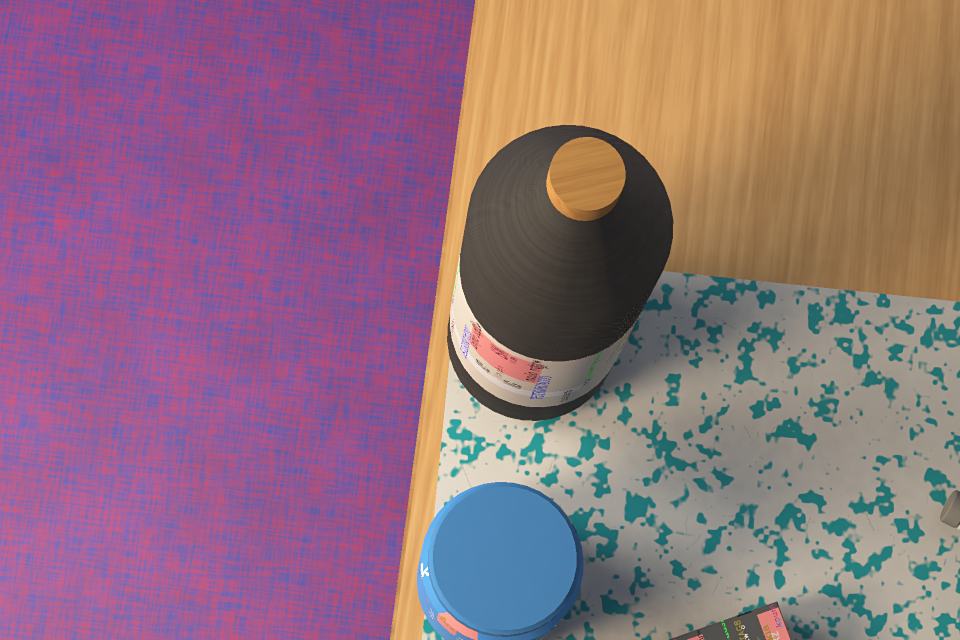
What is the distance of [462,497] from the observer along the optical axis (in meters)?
1.13

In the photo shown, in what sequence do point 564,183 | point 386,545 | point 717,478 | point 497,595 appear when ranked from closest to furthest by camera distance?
point 564,183 < point 497,595 < point 717,478 < point 386,545

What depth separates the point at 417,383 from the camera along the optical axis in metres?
1.87

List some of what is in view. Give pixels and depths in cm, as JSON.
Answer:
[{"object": "jar", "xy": [499, 565], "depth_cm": 111.9}]

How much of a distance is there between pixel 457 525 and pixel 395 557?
72.7 centimetres

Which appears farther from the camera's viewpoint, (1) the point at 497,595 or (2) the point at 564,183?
(1) the point at 497,595

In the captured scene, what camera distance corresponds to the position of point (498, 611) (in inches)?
43.87

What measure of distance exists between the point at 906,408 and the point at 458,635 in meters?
0.27

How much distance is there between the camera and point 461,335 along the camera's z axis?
1.16 meters

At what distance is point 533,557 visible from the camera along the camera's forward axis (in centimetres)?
112.0

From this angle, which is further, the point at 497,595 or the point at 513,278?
the point at 497,595

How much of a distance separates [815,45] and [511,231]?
361 millimetres

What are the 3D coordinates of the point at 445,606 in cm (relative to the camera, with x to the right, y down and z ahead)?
(-1.6, 13.3, 111.6)

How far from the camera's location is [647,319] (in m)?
1.25

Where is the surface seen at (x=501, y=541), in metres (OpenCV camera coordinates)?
(0.010, 0.103, 1.121)

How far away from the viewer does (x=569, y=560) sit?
3.677 feet

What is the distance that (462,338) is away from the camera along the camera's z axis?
1.16m

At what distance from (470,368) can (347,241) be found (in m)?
0.72
